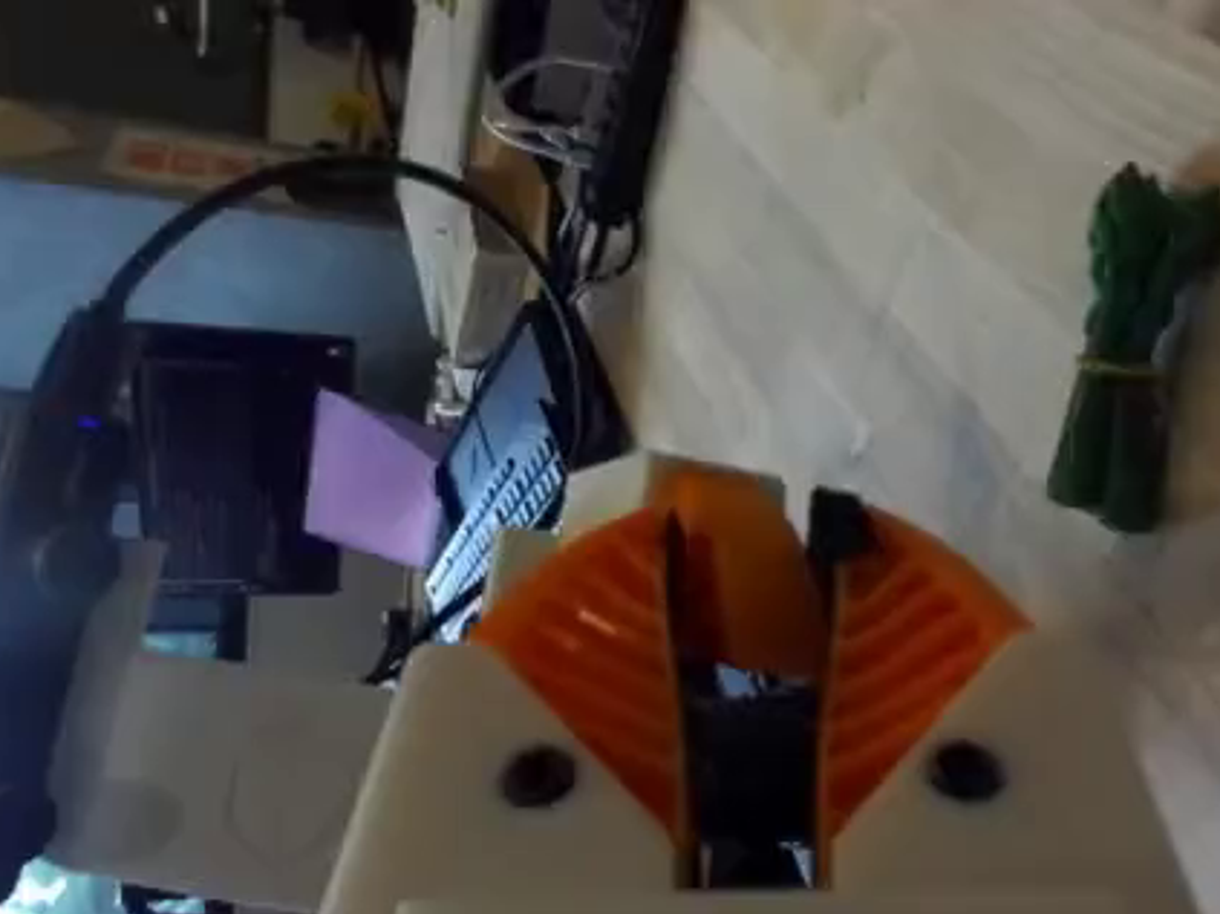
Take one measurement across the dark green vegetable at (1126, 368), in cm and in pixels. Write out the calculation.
True size ≈ 9.4 cm
Edge pixels: (1092, 513), (1169, 188)
Size in pixels = √((1169 - 1092)² + (513 - 188)²) = 334 px
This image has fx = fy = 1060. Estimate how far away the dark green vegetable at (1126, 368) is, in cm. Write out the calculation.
Depth = focal length · true size / size in pixels = 1060 · 9.4 / 334 = 29.8 cm
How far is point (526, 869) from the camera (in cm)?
12.3
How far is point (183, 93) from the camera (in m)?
3.392
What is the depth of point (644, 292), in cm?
74.7
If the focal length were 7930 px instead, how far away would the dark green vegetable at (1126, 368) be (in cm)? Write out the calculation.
Depth = focal length · true size / size in pixels = 7930 · 9.4 / 334 = 223.2 cm
